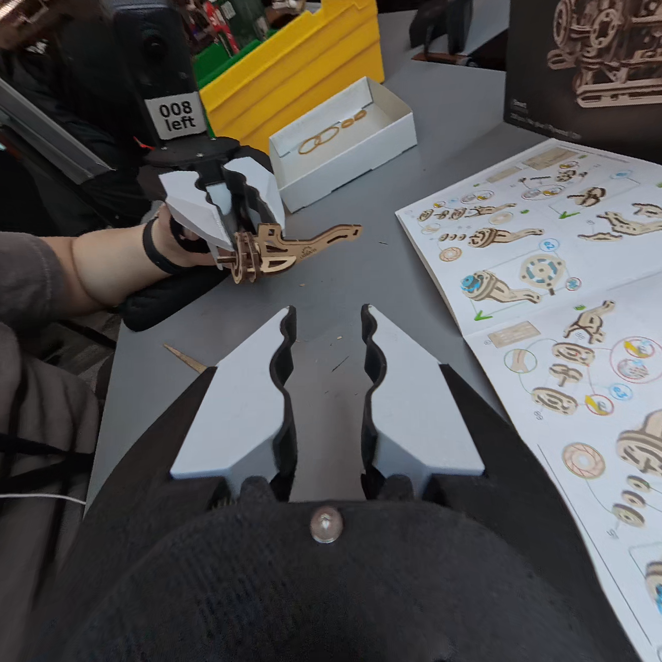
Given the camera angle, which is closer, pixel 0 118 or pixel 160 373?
pixel 160 373

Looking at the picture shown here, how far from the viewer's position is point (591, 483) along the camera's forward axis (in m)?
0.122

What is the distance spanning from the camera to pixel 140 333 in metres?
0.355

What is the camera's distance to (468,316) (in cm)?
17.8

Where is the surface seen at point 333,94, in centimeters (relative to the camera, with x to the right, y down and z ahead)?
(0.4, -37.2, 43.7)

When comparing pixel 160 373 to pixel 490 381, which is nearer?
pixel 490 381

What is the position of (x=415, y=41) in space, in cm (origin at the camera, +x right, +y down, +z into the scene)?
(14.1, -48.5, 46.6)

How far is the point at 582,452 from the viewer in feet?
0.417

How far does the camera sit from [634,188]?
6.49 inches

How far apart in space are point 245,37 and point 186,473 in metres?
1.163

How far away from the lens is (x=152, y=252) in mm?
312

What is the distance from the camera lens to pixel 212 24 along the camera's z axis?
758mm

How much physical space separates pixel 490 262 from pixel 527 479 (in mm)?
155

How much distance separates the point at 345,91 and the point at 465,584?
538 mm

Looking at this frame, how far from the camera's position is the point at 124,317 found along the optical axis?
35.7 centimetres

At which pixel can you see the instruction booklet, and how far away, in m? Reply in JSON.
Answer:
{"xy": [537, 268], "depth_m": 0.169}

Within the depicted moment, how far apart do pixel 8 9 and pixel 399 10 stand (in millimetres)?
5414

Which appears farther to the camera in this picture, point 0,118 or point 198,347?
point 0,118
